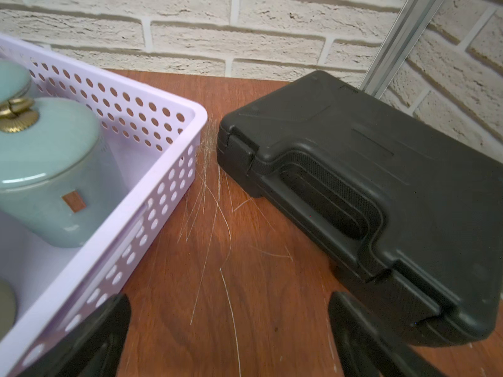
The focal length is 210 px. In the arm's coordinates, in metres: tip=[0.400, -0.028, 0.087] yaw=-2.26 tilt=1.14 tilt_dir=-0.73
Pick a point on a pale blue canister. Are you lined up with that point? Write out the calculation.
Pale blue canister: pixel (26, 163)
Where the gripper would land if lowered straight down: (222, 328)
Gap right in the image ≈ -0.120 m
Gap up in the image ≈ 0.063 m
Image right, in the arm's axes = (cos(yaw), sin(yaw)) = (cos(-2.26), sin(-2.26)) = (-0.636, -0.772)
Image up, in the arm's axes = (-sin(yaw), cos(yaw)) = (0.772, -0.636)
Move = gap right * image right + gap up * image up = -0.120 * (-0.636, -0.772) + 0.063 * (0.772, -0.636) = (0.125, 0.053) m
Goal = tip + move = (0.400, -0.028) + (0.125, 0.053) = (0.525, 0.025) m
Distance to move = sqrt(0.125^2 + 0.053^2) = 0.136 m
Lined up (within 0.02 m)? 0.136 >= 0.02, so no
